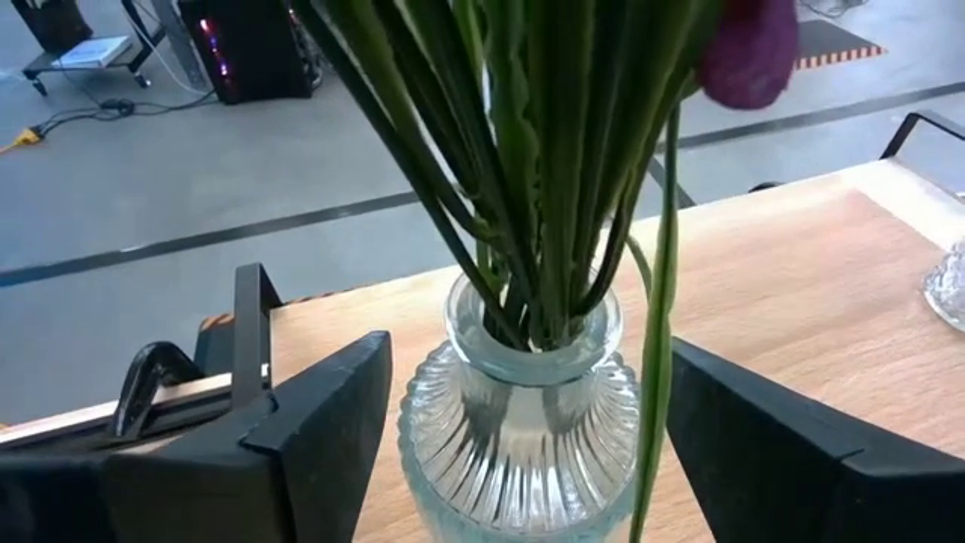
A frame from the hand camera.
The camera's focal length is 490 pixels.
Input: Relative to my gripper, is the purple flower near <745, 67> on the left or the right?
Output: Right
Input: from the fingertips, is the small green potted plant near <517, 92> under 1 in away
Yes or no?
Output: No
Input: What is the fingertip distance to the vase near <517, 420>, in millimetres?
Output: 14 mm
